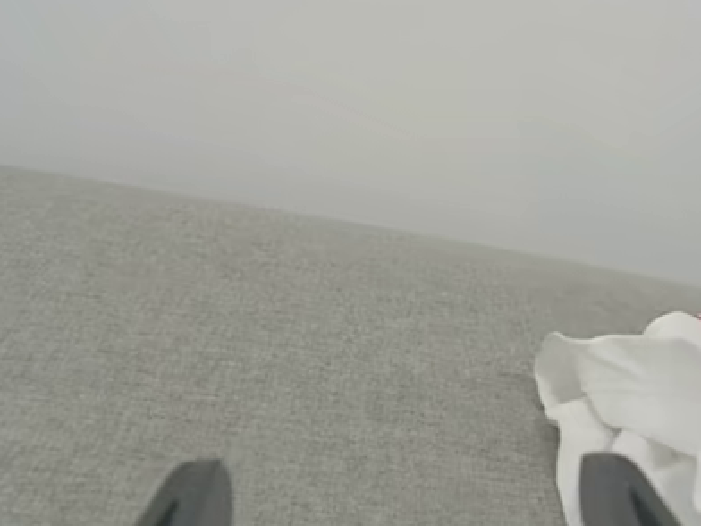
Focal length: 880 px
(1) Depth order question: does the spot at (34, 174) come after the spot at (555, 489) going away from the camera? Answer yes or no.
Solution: yes
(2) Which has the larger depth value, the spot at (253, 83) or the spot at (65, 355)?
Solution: the spot at (253, 83)
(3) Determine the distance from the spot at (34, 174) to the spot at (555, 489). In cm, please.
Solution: about 27.0 centimeters
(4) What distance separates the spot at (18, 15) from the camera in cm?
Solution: about 52.4 centimeters
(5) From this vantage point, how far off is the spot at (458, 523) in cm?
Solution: about 20.8 centimeters
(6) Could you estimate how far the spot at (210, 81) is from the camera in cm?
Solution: about 53.3 centimeters
